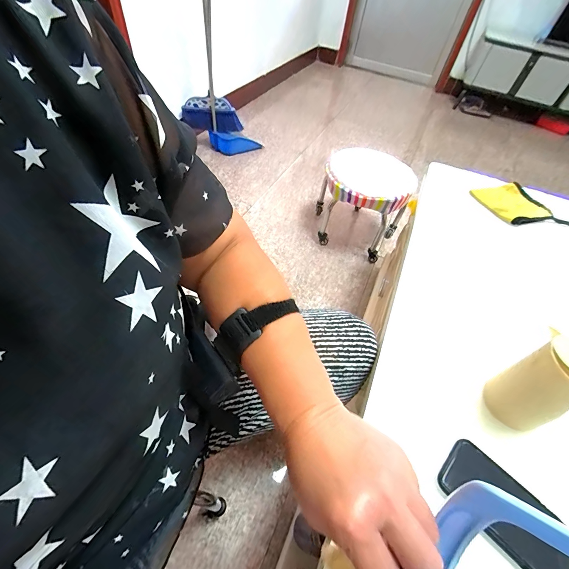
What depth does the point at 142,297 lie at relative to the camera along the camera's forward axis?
0.662 ft

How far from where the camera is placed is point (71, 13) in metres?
0.155

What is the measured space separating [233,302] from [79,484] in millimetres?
165

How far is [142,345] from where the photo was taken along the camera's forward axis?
0.667 ft

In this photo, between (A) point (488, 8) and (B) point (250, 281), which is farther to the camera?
(A) point (488, 8)

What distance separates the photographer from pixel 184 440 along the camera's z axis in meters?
0.322

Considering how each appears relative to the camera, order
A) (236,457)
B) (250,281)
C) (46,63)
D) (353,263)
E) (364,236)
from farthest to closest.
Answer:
(364,236)
(353,263)
(236,457)
(250,281)
(46,63)

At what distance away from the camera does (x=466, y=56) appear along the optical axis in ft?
6.419

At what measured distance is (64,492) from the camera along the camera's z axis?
17.4 centimetres

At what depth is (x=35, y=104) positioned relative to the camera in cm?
15.1

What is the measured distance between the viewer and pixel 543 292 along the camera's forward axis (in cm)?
73.5

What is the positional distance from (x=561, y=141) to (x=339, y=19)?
1.720 meters

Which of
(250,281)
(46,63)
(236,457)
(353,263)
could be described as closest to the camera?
(46,63)

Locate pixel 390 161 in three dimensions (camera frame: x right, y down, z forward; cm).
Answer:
(38.6, -44.4, 106.3)

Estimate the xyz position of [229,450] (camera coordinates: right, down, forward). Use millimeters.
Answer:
(-132, 402, 708)

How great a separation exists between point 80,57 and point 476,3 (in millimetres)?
2843

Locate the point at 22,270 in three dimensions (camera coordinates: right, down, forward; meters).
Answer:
(-0.142, -0.008, 0.159)

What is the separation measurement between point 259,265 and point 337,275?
2.786 feet

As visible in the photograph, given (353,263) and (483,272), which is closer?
(483,272)

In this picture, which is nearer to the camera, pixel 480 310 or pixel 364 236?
pixel 480 310

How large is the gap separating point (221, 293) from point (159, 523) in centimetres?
25.1

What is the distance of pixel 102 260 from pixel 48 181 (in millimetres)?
50

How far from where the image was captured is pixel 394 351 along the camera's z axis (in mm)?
1067
